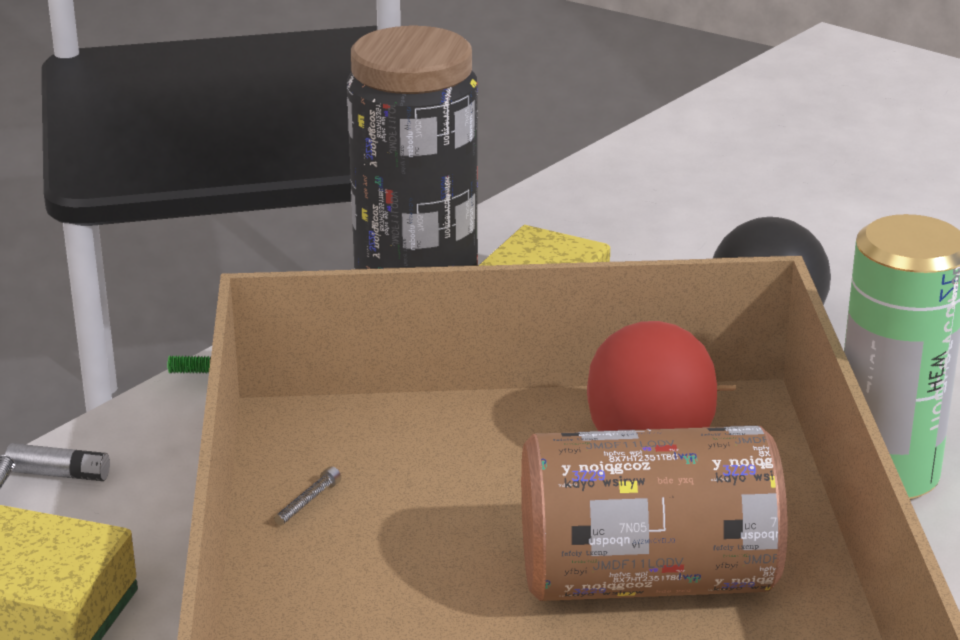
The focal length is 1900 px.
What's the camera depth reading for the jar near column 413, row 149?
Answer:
1036 mm
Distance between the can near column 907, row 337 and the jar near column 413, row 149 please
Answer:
301 mm
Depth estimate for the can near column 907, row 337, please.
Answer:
875 mm
